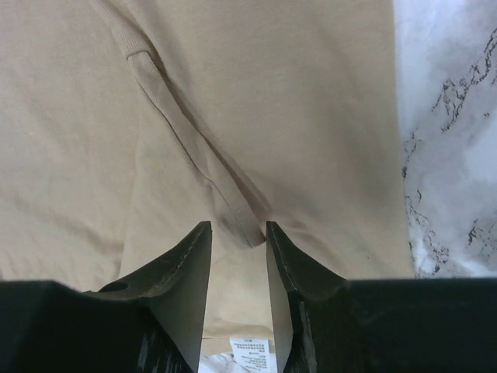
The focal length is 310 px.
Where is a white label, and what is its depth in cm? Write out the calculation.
Location: (251, 351)
Endpoints: (234, 355), (269, 355)
Size in pixels = 269 - 234 = 35 px
Real size ≈ 3.1 cm
Distance = focal length * real size / size in pixels = 310 * 3.1 / 35 = 27.5 cm
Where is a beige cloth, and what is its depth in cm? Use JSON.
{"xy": [156, 116], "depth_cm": 14.8}
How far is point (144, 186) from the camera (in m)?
0.17
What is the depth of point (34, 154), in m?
0.18
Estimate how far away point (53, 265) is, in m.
0.23
